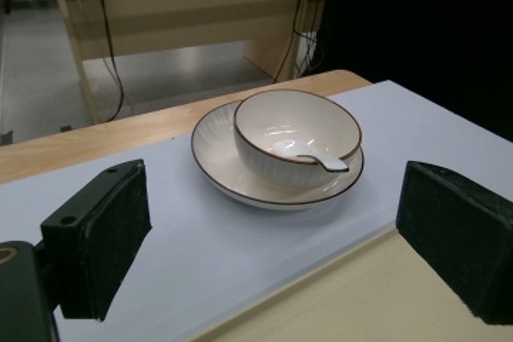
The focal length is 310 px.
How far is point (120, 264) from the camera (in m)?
0.080
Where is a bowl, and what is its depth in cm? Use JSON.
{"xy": [281, 116], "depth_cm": 32.2}
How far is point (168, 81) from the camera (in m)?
1.935
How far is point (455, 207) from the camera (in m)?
0.076
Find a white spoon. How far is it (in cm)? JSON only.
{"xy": [289, 147], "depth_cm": 31.8}
